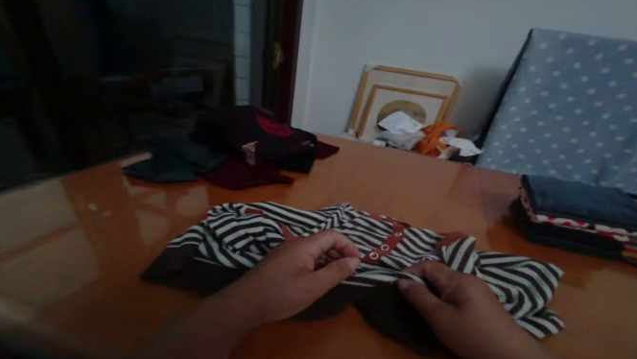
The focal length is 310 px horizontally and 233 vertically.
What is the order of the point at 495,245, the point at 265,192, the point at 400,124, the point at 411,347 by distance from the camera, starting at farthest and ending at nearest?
the point at 400,124
the point at 265,192
the point at 495,245
the point at 411,347

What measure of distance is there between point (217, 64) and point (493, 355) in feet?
7.310

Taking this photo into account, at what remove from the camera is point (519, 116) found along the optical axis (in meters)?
1.149

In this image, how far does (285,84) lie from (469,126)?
0.901 m

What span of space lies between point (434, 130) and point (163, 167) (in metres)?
1.161

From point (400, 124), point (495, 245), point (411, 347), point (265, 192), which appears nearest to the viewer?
point (411, 347)

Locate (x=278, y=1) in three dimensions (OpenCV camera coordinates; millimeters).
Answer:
(-155, -939, 1188)

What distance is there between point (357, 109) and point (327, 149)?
892 mm

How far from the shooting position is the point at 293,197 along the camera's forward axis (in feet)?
1.918

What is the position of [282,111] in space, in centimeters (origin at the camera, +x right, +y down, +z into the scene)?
(-17.3, -44.3, 150.7)

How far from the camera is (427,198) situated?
629mm

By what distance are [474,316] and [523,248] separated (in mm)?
313

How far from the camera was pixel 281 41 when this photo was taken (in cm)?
129.5

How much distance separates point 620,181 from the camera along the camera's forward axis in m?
1.159

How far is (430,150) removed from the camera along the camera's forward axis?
127.4cm

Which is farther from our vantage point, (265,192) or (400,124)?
(400,124)

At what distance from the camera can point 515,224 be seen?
0.567 metres

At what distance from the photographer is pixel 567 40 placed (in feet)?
3.119

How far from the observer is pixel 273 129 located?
65.7cm

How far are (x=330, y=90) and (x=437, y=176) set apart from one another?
1.091 m

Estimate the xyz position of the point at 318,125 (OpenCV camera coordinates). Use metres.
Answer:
(0.005, -0.413, 1.752)

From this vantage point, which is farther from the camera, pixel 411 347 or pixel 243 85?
pixel 243 85
